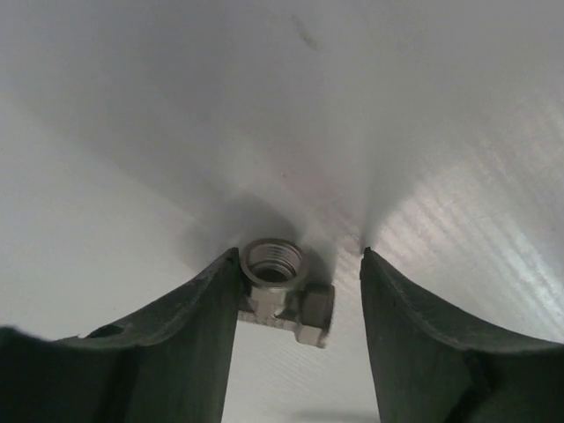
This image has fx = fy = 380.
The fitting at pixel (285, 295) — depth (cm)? 14.5cm
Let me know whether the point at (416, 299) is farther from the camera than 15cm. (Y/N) N
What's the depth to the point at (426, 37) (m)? 0.103m
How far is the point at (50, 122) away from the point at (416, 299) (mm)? 137mm
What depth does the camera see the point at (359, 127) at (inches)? 4.8in
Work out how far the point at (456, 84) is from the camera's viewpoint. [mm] 109mm
